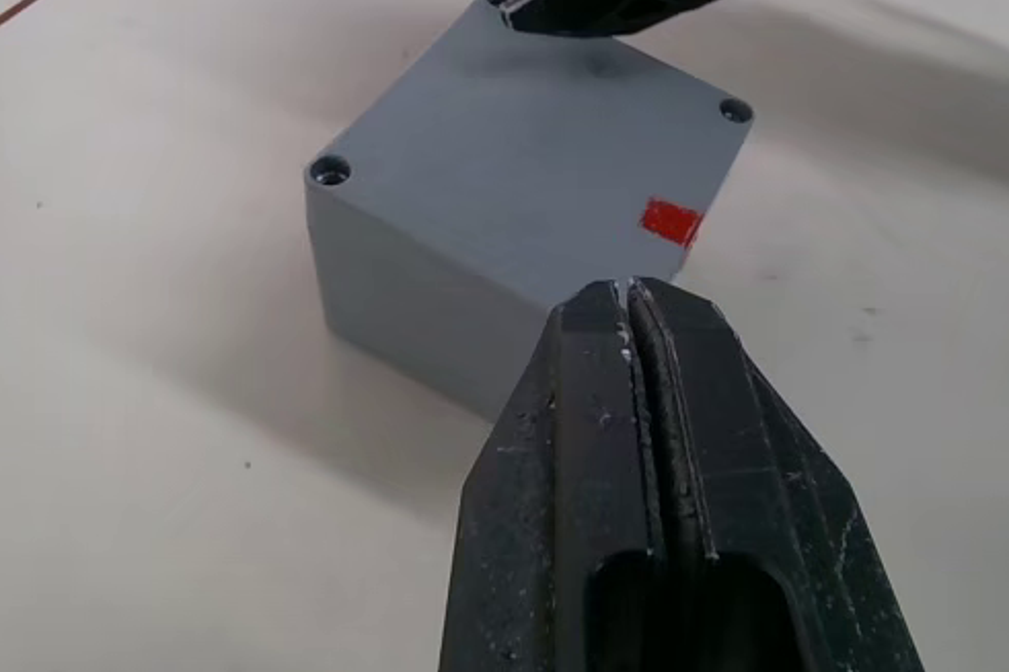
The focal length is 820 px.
(1) Is the lid at <549, 142> more than 3 cm wide, edge to edge? True or false?
Solution: True.
